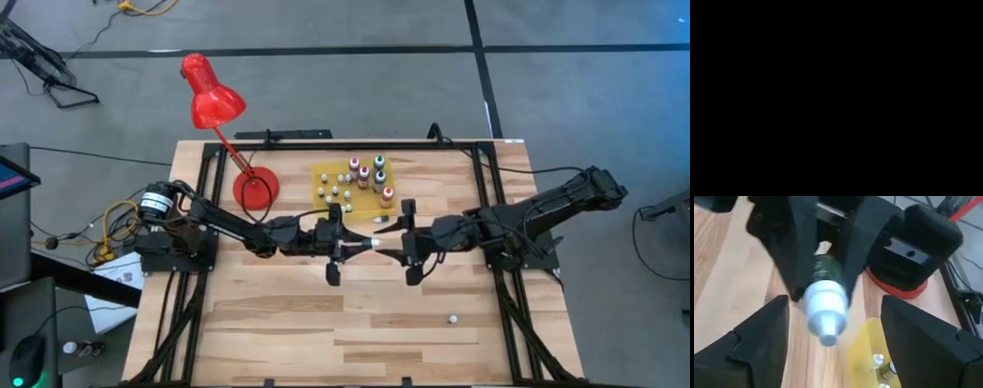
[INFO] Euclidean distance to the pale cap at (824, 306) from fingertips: 1cm
